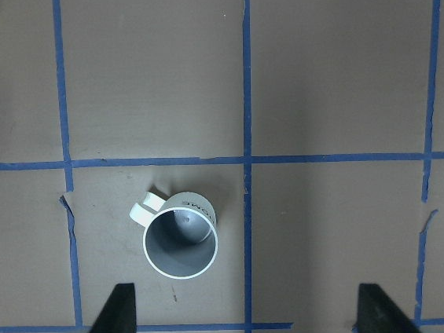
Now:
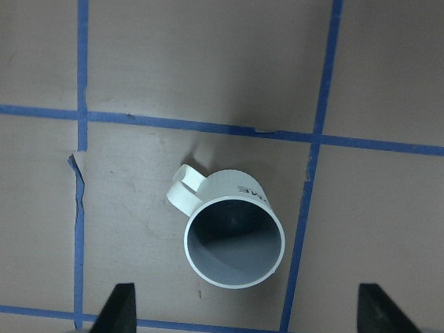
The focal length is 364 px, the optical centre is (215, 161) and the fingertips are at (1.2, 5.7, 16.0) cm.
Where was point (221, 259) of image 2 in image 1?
[178, 261]
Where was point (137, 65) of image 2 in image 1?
[105, 121]
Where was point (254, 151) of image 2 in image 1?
[201, 176]
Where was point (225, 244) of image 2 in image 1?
[181, 249]
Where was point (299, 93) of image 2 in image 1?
[228, 126]
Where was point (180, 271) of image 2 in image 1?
[156, 279]
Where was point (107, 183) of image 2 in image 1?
[91, 214]
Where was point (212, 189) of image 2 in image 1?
[164, 206]
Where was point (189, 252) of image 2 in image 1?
[149, 256]
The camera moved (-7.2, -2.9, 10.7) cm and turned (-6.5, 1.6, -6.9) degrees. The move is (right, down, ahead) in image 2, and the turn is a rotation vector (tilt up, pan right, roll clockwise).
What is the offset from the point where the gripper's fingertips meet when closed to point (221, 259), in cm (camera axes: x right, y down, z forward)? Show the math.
Same point in image 1: (178, 261)
Lens distortion: small
Without the rotation = (178, 261) rotated by (6.5, -1.6, 6.9) degrees = (160, 213)
Disparity in x = 160 - 221 = -61 px
Pixels from centre = 160 - 215 = -55 px
Depth = (focal length · move right - pixels from centre · move ahead) / disparity = (364 · (-7.2) - (-55) · 10.7) / (-61) = (-2620.8 - (-588.5)) / (-61) = -2032.3 / (-61) = 33.3 cm
Right of the camera = (x - centre x) · depth / focal length = (221 - 215) · 33.3 / 364 = 0.5 cm
Down from the camera = (y - centre y) · depth / focal length = (259 - 161) · 33.3 / 364 = 9.0 cm
From the fingertips = (right, down, depth) - fingertips = (0.5, 9.0, 33.3) - (1.2, 5.7, 16.0) = (-0.7, 3.3, 17.3) cm
Between the fingers? no
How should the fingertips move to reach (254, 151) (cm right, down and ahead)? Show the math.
Same point in image 1: (201, 176)
Lens distortion: small
Without the rotation = (201, 176) rotated by (6.5, -1.6, 6.9) degrees = (192, 132)
Disparity in x = 192 - 254 = -62 px
Pixels from centre = 192 - 215 = -23 px
Depth = (focal length · move right - pixels from centre · move ahead) / disparity = (364 · (-7.2) - (-23) · 10.7) / (-62) = (-2620.8 - (-246.1)) / (-62) = -2374.7 / (-62) = 38.3 cm
Right of the camera = (x - centre x) · depth / focal length = (254 - 215) · 38.3 / 364 = 4.1 cm
Down from the camera = (y - centre y) · depth / focal length = (151 - 161) · 38.3 / 364 = -1.1 cm
From the fingertips = (right, down, depth) - fingertips = (4.1, -1.1, 38.3) - (1.2, 5.7, 16.0) = (2.9, -6.8, 22.3) cm
Between the fingers? no
